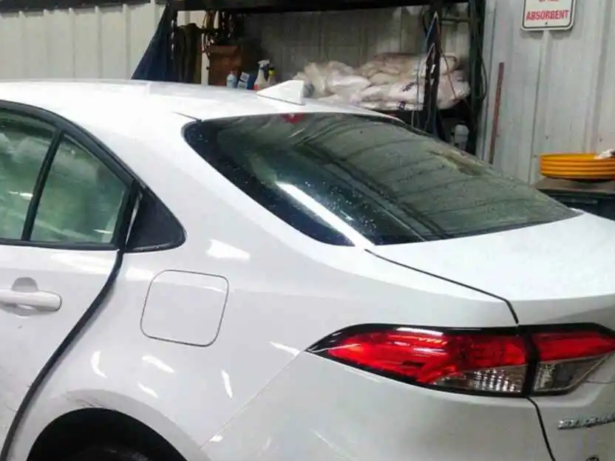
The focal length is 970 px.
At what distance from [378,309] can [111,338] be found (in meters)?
0.62

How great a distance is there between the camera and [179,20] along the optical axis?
658 centimetres

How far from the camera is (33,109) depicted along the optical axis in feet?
8.24

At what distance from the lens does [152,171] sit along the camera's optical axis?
7.21 feet

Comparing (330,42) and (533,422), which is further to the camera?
(330,42)

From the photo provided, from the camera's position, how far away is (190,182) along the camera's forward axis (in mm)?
2139

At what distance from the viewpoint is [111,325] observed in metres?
2.10

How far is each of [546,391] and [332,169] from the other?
751mm

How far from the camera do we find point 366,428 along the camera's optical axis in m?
1.78

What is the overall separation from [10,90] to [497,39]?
11.7 feet

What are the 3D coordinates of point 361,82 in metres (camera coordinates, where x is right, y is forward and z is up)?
(0.28, 5.58, 0.81)

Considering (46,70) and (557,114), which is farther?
(46,70)

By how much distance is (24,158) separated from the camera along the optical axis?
2.52m

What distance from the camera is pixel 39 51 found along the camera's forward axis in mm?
7601

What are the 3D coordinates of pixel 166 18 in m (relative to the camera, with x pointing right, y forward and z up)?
(-0.87, 6.02, 1.29)

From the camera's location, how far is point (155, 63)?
612 cm

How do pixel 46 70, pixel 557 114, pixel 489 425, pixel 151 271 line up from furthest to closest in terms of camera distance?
pixel 46 70 > pixel 557 114 > pixel 151 271 > pixel 489 425

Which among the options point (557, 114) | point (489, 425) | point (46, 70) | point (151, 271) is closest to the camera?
point (489, 425)

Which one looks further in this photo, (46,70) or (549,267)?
(46,70)

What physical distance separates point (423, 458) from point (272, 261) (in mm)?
485

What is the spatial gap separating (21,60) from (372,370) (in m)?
6.63

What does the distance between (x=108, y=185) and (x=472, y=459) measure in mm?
1070

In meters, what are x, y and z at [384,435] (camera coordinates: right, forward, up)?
(0.14, 1.77, -0.37)
